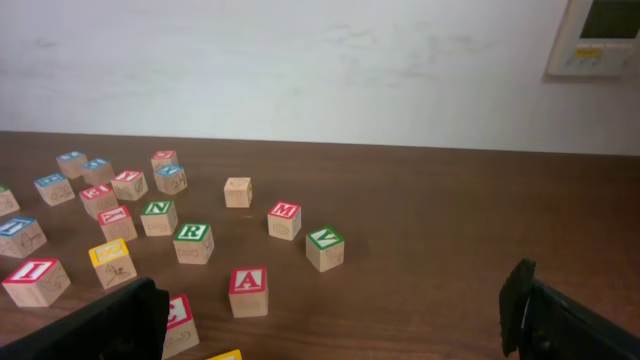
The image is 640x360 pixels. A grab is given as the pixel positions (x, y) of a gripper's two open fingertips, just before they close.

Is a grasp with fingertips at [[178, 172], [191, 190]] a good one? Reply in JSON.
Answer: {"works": true}

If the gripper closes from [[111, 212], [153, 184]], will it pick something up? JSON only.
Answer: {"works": false, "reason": "finger_hits_object"}

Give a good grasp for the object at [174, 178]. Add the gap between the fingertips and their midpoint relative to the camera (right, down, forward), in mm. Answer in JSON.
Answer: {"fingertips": [[149, 189], [193, 179]], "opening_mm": 61, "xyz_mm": [-211, 8, 471]}

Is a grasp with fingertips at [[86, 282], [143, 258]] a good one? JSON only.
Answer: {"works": true}

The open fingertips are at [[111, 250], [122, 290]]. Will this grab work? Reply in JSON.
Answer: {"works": true}

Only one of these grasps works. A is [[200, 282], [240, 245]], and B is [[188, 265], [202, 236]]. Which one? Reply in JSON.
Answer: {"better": "B", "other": "misses"}

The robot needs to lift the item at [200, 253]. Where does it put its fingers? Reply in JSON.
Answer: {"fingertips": [[161, 247], [231, 251]]}

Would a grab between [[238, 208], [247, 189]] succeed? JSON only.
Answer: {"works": true}

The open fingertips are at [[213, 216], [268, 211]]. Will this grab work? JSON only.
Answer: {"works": false, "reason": "misses"}

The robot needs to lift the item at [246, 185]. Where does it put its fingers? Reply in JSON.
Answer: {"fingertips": [[221, 199], [254, 204]]}

